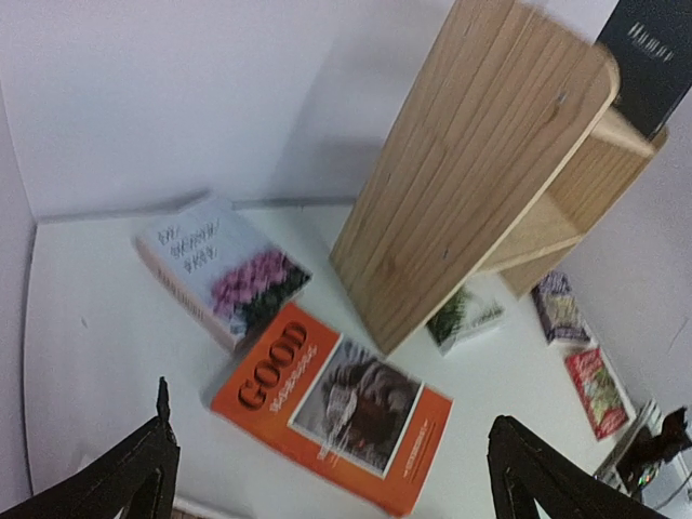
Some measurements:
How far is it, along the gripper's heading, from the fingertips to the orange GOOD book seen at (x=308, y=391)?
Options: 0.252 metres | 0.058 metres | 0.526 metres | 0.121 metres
0.252 metres

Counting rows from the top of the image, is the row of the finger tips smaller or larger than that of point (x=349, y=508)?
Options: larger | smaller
smaller

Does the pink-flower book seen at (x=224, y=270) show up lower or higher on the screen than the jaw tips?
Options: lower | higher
higher

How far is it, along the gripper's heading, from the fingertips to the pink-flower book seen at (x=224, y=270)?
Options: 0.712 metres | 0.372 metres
0.372 metres

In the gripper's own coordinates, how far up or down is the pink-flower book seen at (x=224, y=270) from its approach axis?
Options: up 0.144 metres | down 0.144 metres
down 0.144 metres

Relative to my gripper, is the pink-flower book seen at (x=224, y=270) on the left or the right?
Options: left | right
left

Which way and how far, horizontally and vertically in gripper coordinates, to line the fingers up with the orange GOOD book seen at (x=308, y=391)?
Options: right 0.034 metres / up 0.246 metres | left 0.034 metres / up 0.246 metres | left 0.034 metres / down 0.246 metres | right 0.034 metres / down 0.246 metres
left 0.034 metres / down 0.246 metres

